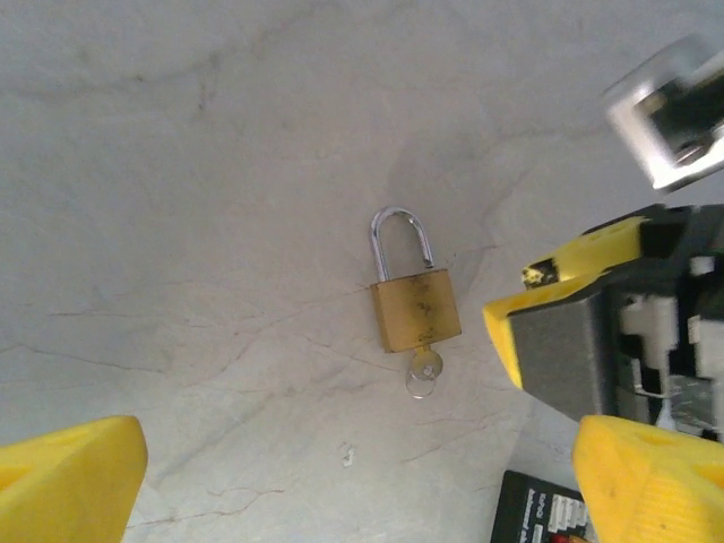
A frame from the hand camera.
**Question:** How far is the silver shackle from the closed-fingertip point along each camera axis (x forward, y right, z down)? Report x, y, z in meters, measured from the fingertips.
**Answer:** [0.176, 0.022, -0.073]

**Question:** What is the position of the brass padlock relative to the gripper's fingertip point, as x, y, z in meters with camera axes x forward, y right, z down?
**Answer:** [0.152, 0.032, -0.016]

